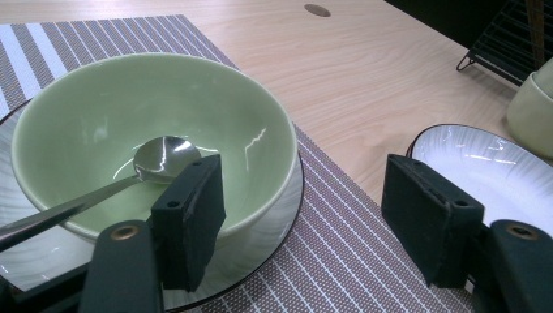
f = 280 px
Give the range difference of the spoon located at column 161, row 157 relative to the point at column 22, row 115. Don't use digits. Five centimetres
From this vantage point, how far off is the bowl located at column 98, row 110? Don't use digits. Sixteen centimetres
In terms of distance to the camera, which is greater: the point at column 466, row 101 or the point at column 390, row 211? The point at column 466, row 101
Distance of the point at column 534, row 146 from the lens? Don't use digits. Thirty-four centimetres
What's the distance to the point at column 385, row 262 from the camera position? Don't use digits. Twenty centimetres
